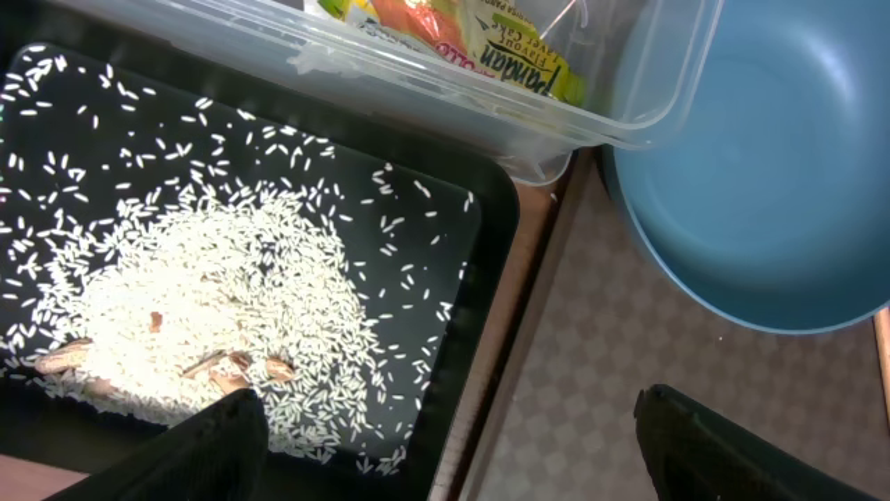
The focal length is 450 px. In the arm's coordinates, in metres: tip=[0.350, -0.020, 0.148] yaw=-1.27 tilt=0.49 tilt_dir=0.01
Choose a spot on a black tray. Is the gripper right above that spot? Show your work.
Black tray: at (60, 436)
Going straight down, the gripper lands at: (404, 316)
Offset right in the image: about -0.167 m
Offset up in the image: about -0.055 m
Image right, in the arm's axes = (cos(yaw), sin(yaw)) = (cos(-1.27), sin(-1.27)) = (0.296, -0.955)
Image up, in the arm's axes = (-sin(yaw), cos(yaw)) = (0.955, 0.296)
Move = offset right * image right + offset up * image up = -0.167 * (0.296, -0.955) + (-0.055) * (0.955, 0.296) = (-0.102, 0.143) m
Target = tip + move = (0.350, -0.020) + (-0.102, 0.143) = (0.248, 0.123) m
Length of the move = sqrt((-0.102)^2 + 0.143^2) = 0.176 m
Lined up (within 0.02 m)? 0.176 >= 0.02, so no
